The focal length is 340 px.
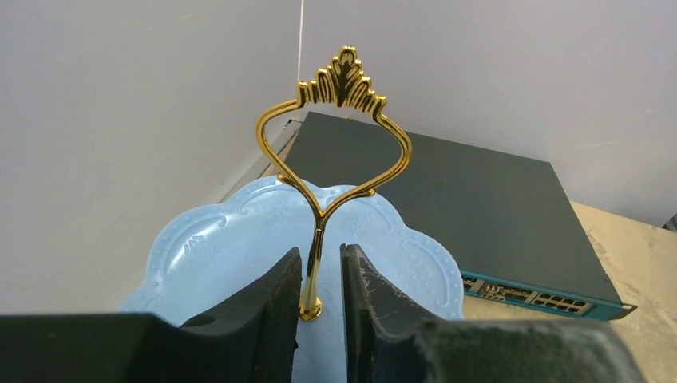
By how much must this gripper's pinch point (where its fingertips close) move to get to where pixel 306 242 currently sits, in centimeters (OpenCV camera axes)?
(-1.3, 0.1, 4.2)

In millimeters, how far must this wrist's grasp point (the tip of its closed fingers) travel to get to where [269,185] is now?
69

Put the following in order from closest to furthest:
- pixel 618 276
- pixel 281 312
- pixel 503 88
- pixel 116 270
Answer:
pixel 281 312
pixel 116 270
pixel 618 276
pixel 503 88

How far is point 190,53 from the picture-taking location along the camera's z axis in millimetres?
360

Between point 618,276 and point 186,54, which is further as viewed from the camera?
point 618,276

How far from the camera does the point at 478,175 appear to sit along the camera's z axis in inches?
21.47

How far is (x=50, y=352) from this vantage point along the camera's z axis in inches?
1.20

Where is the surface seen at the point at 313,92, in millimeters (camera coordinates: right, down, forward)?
(-8, -25, 85)

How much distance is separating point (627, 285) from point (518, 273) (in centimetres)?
20.7

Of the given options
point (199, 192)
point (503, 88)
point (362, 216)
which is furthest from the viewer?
point (503, 88)

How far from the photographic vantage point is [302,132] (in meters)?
0.559

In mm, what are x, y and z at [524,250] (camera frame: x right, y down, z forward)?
(232, 71, 436)

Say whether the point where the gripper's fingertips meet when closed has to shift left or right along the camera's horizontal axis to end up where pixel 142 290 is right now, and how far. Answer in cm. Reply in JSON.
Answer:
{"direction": "left", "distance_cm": 8.0}

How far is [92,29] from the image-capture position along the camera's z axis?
0.251 m

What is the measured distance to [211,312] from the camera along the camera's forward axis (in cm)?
7.8

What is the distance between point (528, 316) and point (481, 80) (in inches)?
14.64

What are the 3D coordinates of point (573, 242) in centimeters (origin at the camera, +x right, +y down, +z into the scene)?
(31.0, 6.5, 45.8)

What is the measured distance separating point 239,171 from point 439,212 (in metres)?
0.308

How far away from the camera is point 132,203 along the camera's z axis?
1.110ft

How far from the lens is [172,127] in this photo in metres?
0.365

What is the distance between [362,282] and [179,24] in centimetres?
34.4

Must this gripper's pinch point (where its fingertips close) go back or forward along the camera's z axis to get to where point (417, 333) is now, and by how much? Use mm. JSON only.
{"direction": "back", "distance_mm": 115}

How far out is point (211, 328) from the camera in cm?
6.5

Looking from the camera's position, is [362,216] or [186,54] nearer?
[362,216]

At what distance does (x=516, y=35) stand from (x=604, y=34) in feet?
0.377

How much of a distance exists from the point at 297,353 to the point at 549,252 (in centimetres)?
40.9

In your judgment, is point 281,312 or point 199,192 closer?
point 281,312
